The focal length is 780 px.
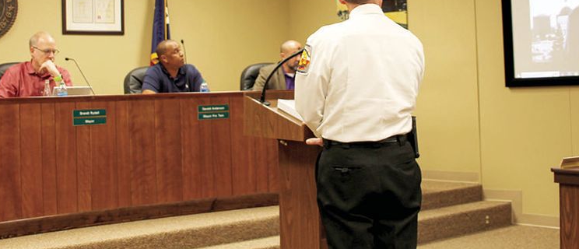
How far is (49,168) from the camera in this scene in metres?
4.90

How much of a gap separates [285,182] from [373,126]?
63 centimetres

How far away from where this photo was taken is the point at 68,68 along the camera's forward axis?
23.7 feet

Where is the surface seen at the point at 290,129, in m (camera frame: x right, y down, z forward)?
(0.00, 0.02, 2.88)

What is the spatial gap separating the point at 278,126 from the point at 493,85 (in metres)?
4.37

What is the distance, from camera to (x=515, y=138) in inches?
266

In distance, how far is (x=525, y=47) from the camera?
661 centimetres

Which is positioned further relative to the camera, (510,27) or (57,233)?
(510,27)

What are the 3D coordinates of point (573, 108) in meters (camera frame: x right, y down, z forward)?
(2.33, -0.13, 6.35)

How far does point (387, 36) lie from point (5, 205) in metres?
3.03

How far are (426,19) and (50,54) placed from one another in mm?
3475

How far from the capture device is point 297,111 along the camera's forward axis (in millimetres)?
2806

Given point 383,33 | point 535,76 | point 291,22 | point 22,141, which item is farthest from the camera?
point 291,22

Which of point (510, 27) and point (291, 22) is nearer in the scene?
point (510, 27)

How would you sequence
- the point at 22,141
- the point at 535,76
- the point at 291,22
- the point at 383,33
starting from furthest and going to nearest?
the point at 291,22 > the point at 535,76 > the point at 22,141 > the point at 383,33

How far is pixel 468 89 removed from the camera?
705 centimetres

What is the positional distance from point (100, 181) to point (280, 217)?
7.50 feet

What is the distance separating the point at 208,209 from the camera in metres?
5.62

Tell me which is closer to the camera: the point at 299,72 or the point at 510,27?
the point at 299,72

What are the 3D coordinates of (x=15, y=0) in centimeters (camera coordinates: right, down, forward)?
(-240, -109, 684)

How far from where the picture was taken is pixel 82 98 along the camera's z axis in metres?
5.04

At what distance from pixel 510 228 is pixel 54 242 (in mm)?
3815

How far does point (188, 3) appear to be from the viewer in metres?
7.95
